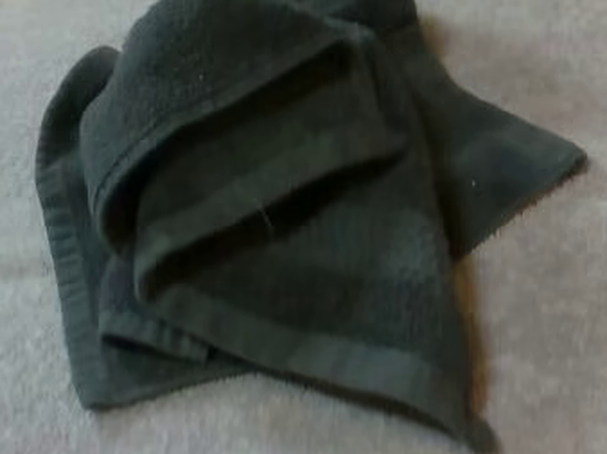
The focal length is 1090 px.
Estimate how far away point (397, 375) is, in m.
0.392
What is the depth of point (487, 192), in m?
0.456
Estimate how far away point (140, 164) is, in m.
0.429
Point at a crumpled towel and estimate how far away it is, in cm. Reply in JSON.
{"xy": [268, 178], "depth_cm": 43.4}
